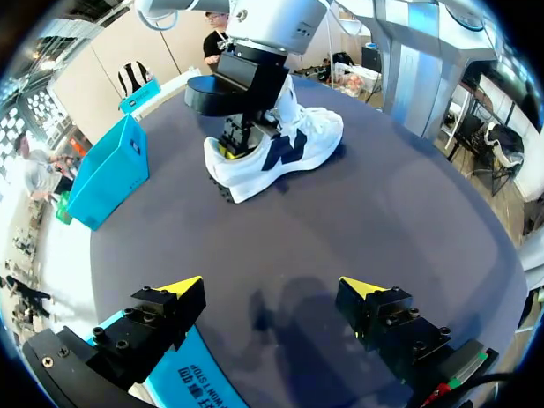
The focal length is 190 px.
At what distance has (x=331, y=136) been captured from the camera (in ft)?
1.059

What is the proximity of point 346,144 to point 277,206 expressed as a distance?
0.211 m

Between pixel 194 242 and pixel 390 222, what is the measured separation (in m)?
0.347

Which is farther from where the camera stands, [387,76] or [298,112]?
[387,76]

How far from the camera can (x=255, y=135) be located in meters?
0.267

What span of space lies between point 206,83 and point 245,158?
0.444 feet

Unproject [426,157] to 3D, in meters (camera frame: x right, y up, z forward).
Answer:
(0.358, 0.112, 0.314)

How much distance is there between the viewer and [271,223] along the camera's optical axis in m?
0.310

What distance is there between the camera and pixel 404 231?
25.2cm

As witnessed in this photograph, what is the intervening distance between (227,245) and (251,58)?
0.904ft

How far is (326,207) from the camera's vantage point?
30.4cm

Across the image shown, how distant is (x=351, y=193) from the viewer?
12.13 inches

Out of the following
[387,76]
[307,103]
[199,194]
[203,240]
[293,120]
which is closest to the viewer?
[293,120]

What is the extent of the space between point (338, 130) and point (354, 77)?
215.2 cm

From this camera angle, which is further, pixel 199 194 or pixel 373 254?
pixel 199 194

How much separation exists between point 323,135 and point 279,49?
195mm

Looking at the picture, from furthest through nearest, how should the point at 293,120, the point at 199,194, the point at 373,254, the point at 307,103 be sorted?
the point at 307,103 > the point at 199,194 > the point at 293,120 > the point at 373,254

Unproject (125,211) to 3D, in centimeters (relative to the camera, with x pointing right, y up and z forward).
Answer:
(-41.8, -1.9, 41.3)

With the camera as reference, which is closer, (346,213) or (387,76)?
(346,213)

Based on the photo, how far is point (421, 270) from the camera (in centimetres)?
21.2

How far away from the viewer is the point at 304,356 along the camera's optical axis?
0.626ft

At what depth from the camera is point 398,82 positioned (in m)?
0.482

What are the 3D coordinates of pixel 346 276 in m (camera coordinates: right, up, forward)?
(0.107, -0.104, 0.240)
